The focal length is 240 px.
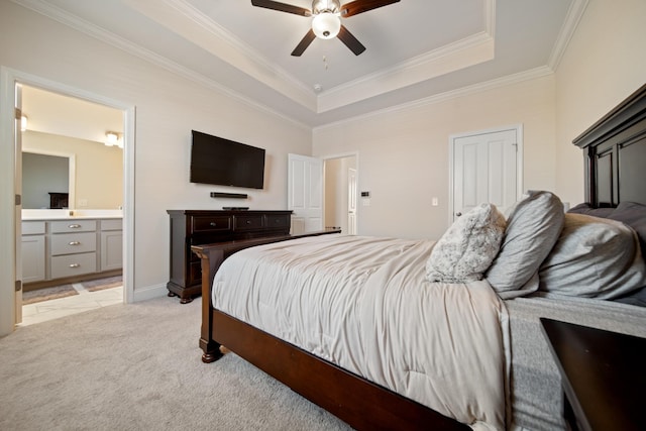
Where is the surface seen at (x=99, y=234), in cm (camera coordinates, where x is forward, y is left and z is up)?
(363, 339, -29)

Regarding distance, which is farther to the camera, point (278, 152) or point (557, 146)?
point (278, 152)

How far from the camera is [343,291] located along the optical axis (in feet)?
3.39

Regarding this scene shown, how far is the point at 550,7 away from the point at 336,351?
3.21 meters

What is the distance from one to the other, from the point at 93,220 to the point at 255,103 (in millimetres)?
3019

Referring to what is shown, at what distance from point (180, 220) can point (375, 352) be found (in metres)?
2.56

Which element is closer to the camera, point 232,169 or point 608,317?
point 608,317

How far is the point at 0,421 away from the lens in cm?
114

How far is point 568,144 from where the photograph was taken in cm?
245

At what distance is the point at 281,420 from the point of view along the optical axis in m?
1.16

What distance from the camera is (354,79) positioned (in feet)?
12.0

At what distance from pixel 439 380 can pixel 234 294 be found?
1.11 metres

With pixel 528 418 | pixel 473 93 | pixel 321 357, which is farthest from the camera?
pixel 473 93

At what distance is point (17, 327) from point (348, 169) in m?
5.64

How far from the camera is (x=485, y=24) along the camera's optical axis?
2.56 metres

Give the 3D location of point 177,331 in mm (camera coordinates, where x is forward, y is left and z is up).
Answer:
(1975, 1202, -957)

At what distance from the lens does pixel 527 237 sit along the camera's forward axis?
877 mm

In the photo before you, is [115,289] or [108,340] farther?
[115,289]

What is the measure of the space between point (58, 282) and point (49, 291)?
0.29m

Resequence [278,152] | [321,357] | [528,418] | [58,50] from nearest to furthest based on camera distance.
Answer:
[528,418] → [321,357] → [58,50] → [278,152]

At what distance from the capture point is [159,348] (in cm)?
172

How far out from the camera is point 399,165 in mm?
3951

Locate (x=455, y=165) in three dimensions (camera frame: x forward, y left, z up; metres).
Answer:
(3.47, -1.92, 0.73)
